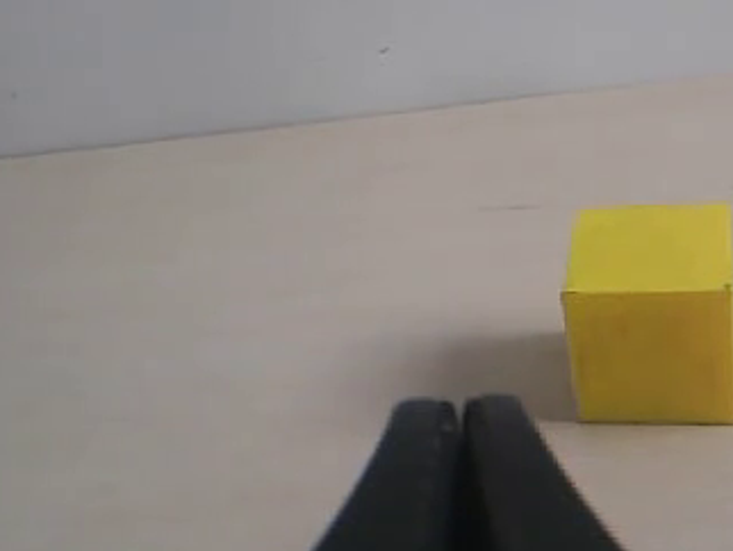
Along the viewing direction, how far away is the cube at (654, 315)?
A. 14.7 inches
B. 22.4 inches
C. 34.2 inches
A.
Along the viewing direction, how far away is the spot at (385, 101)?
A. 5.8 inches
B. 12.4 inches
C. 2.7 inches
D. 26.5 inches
D.
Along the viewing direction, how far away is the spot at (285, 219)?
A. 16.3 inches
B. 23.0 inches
B.
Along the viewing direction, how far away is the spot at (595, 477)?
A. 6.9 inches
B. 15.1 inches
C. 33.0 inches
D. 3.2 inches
B.
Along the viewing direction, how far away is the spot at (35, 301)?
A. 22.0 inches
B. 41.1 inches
A.
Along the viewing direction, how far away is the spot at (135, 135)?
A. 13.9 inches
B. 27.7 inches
B.
